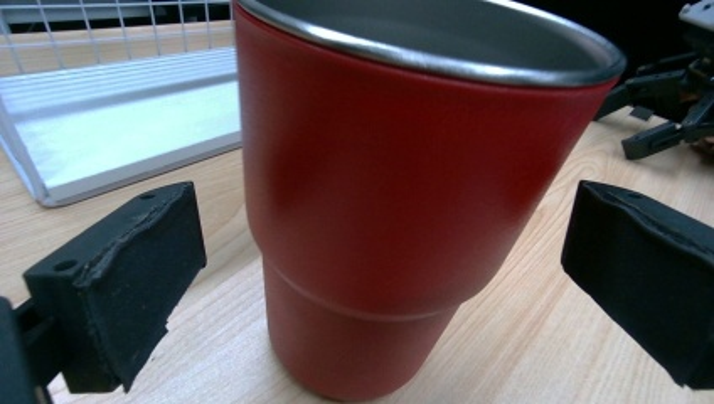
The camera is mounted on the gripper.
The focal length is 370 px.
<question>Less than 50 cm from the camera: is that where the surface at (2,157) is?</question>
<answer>Yes.</answer>
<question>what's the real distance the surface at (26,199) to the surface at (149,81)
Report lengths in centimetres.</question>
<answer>14.5 cm.</answer>
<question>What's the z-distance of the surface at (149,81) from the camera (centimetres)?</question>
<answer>30.9 cm.</answer>
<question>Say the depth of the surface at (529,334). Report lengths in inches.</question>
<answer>7.4 in.</answer>
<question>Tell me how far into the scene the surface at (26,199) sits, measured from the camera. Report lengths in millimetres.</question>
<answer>206 mm.</answer>
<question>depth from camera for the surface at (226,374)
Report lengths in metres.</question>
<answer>0.154 m.</answer>
